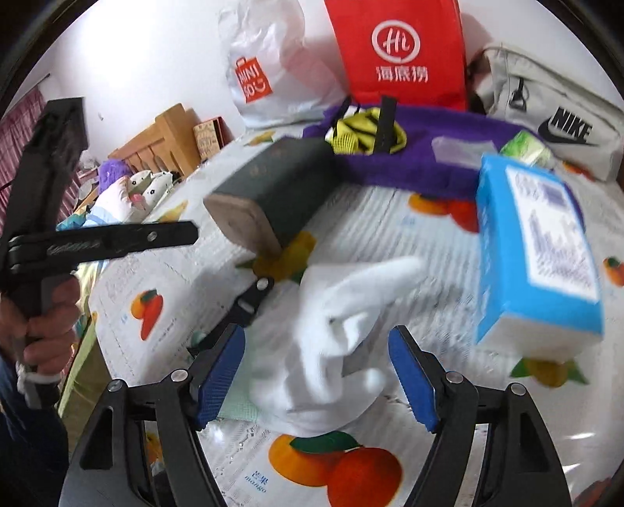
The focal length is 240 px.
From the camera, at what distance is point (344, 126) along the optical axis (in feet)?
0.853

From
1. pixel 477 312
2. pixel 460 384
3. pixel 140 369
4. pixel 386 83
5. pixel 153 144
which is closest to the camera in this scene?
pixel 460 384

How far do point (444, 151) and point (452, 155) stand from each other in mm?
15

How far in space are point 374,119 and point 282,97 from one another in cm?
22.0

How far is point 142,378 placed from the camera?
6.47 inches

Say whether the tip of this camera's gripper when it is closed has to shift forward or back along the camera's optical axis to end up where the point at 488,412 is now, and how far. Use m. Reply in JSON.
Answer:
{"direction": "back", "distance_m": 0.074}

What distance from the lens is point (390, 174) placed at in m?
0.227

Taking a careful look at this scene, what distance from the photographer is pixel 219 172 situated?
384mm

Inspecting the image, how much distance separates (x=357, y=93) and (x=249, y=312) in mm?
450

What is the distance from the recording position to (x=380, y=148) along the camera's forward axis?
0.262 m

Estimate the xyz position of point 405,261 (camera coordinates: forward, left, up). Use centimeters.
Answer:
(12.7, -4.9, 0.2)

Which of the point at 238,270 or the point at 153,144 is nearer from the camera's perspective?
the point at 238,270

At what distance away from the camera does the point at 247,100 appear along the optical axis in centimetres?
40.8

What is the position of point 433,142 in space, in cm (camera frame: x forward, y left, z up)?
(26.7, -15.7, 16.6)

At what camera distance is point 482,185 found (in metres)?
0.164

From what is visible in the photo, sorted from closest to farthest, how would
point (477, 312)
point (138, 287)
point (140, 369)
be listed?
point (477, 312)
point (140, 369)
point (138, 287)

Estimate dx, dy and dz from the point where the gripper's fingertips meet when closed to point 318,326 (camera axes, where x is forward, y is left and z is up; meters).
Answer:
(0.002, 0.001, 0.003)

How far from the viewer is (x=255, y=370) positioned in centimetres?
15.3

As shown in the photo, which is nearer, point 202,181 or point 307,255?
point 307,255

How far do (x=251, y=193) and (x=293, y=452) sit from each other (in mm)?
191

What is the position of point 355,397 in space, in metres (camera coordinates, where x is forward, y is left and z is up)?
(0.124, -0.022, -0.077)

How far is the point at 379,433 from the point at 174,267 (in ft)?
0.862

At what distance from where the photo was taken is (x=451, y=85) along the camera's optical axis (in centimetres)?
27.2

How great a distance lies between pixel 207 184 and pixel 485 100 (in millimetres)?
518

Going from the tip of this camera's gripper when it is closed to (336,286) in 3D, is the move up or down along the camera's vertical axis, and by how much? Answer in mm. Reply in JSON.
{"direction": "up", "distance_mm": 25}

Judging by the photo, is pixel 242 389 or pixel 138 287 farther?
pixel 138 287

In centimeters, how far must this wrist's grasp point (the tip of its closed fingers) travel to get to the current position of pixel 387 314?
5.7
